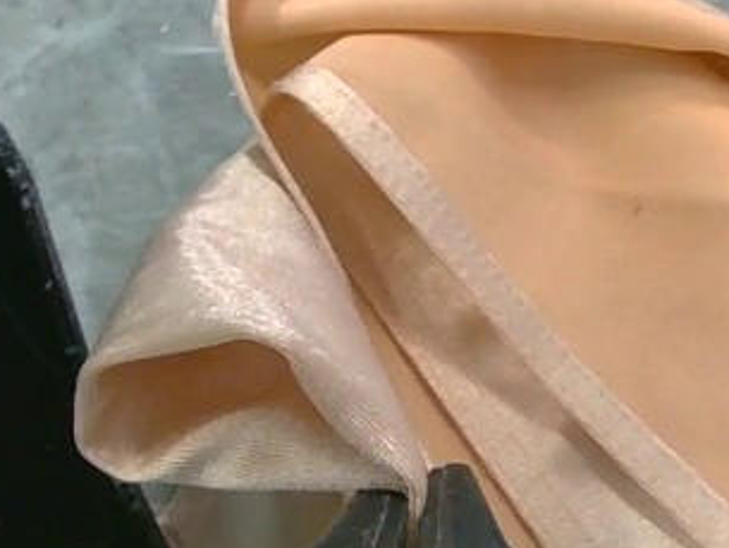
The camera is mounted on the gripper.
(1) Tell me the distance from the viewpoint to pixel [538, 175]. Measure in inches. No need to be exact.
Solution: roughly 7 in
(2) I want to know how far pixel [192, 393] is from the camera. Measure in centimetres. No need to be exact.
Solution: roughly 15 cm
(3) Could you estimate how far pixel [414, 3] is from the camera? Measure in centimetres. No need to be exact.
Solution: roughly 19 cm
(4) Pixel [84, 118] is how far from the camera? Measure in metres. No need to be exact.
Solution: roughly 0.24 m
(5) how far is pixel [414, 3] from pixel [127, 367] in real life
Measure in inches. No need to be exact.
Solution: roughly 3 in
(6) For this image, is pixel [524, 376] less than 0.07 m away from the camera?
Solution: nope
